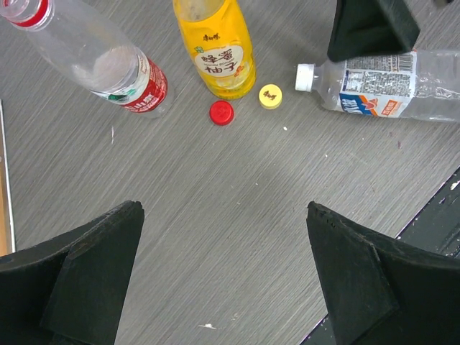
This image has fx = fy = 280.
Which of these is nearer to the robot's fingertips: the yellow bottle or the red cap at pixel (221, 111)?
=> the yellow bottle
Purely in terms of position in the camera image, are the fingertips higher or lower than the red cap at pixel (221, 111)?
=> lower
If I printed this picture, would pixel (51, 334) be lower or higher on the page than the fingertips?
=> lower
